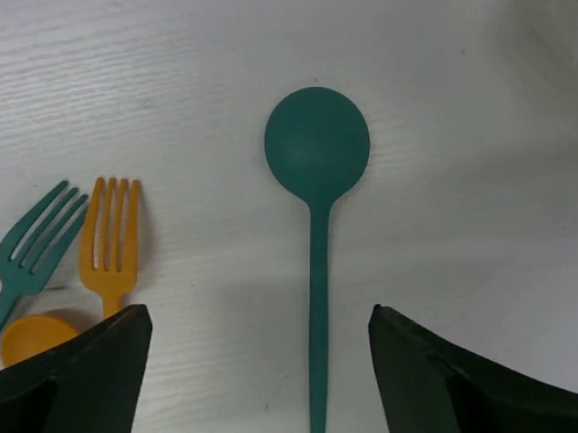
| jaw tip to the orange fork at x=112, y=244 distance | 72 millimeters |
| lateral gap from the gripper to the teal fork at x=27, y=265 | left 93 millimeters |
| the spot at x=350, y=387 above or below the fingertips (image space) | below |
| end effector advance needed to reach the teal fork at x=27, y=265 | 33 millimeters |
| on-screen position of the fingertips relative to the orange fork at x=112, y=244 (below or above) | below |
